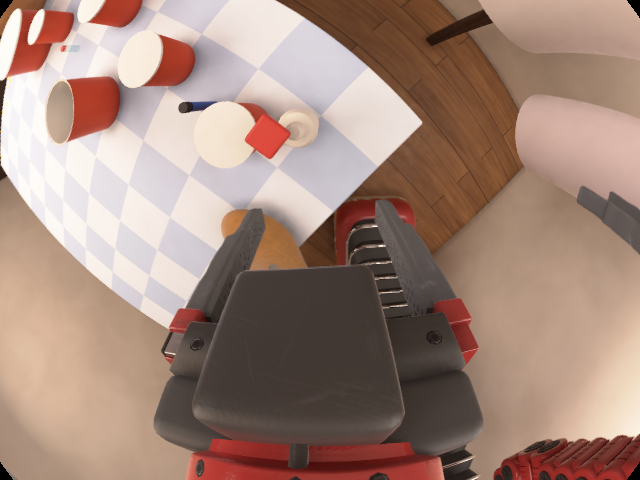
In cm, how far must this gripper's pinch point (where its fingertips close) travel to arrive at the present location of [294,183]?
42.1

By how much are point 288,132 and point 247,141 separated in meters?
0.057

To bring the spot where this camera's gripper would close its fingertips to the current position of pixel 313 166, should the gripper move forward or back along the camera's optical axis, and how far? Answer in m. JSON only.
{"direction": "forward", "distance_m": 0.375}

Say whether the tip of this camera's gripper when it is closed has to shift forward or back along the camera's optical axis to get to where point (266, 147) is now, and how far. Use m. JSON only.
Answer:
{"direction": "forward", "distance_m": 0.124}

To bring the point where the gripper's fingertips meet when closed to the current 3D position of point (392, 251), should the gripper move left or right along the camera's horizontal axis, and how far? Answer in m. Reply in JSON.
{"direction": "right", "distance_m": 0.040}

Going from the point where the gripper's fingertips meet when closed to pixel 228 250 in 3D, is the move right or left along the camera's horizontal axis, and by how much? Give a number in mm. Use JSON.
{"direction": "left", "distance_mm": 48}

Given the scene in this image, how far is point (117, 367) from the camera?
111.0 cm

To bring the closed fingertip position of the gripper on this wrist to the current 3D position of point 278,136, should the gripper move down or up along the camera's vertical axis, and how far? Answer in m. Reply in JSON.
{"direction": "up", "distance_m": 0.117}

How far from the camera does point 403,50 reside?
2.926 feet

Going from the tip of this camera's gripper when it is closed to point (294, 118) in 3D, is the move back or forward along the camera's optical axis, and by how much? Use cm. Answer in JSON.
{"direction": "forward", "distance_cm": 15.8}

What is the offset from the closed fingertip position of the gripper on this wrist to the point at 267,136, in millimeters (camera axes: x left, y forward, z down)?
(68, 116, -118)

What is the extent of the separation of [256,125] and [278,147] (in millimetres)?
43

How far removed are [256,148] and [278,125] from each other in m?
0.043

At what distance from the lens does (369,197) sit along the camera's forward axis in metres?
1.279

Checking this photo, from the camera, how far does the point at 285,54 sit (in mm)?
398

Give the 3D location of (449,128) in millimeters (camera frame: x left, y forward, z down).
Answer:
(-749, 1109, -645)

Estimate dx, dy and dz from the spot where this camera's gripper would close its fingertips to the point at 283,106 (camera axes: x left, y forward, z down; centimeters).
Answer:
(8.1, 29.8, -28.1)

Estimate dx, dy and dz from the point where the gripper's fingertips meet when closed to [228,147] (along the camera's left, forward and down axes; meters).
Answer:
(0.163, 0.208, -0.146)

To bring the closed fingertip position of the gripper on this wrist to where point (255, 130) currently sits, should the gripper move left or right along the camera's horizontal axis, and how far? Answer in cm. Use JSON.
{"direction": "left", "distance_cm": 8.4}

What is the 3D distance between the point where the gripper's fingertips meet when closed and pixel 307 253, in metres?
1.412
